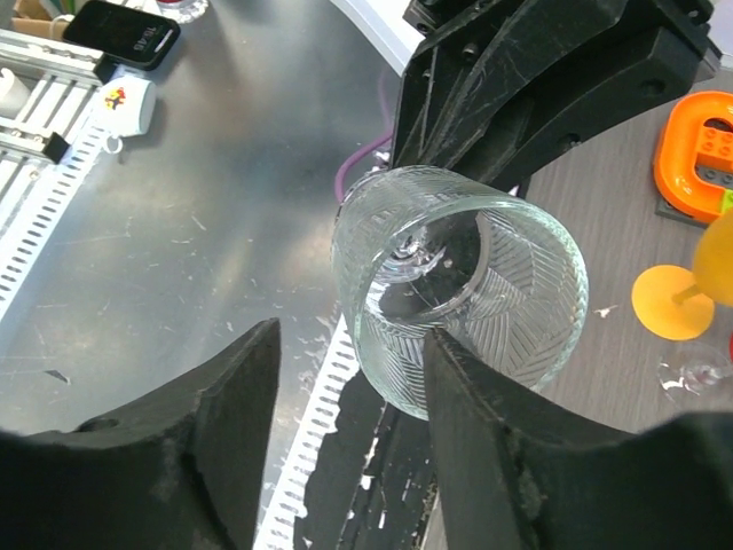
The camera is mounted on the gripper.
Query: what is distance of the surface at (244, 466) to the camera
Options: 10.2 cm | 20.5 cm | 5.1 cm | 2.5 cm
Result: 10.2 cm
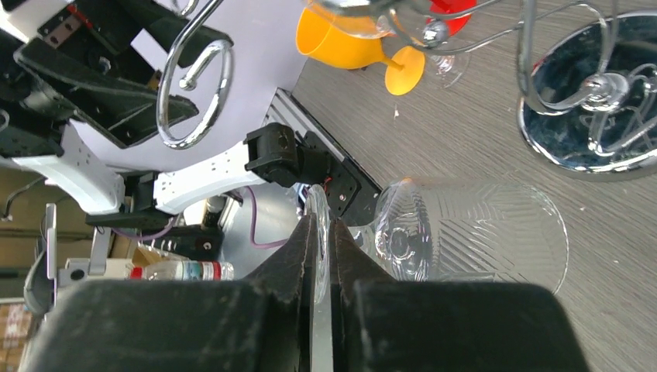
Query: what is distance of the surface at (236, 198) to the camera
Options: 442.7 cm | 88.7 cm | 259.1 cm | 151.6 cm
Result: 88.7 cm
